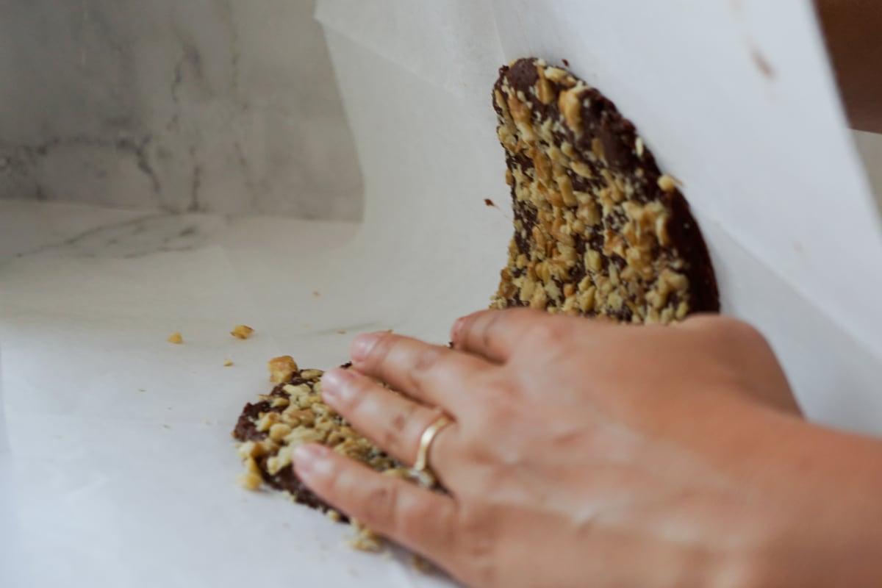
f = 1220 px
Q: How far back from the lens is the gold ring near (423, 451)?
A: 21.3 centimetres
B: 33.2 centimetres
A: B: 33.2 centimetres
Q: How far does pixel (776, 223) sit from the gold ring near (423, 451)?
A: 46.2 centimetres
B: 11.5 centimetres
C: 92.8 centimetres
D: 23.0 centimetres
A: B: 11.5 centimetres
Q: Where along the depth axis is pixel (776, 223), counting from the camera?
A: 7.6 centimetres
B: 33.3 centimetres
C: 15.9 centimetres
A: B: 33.3 centimetres
Q: How far away does pixel (225, 442) sit from the point where this was shot?
A: 6.7 centimetres
B: 40.4 centimetres
C: 22.2 centimetres
D: 12.1 centimetres
A: B: 40.4 centimetres
Q: Between pixel (225, 442) and pixel (585, 355), what's the distance?
A: 14.3 centimetres
B: 7.1 centimetres
C: 10.1 centimetres
D: 5.0 centimetres
A: A: 14.3 centimetres
Q: From the camera, how far is pixel (585, 355)?
A: 31.7 centimetres
B: 20.9 centimetres
A: A: 31.7 centimetres
Q: Tell me the distance from the viewpoint to pixel (802, 277).
A: 20.0 centimetres
B: 56.7 centimetres
C: 33.7 centimetres
A: C: 33.7 centimetres
